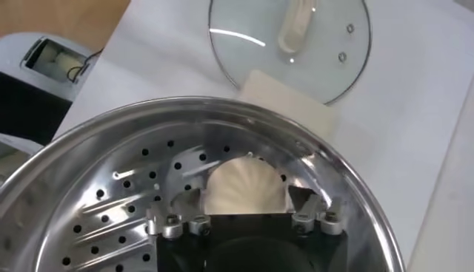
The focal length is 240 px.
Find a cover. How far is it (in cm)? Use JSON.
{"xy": [288, 43], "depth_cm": 40.8}
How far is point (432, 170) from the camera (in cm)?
42.5
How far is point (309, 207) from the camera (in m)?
0.169
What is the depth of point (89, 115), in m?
0.366
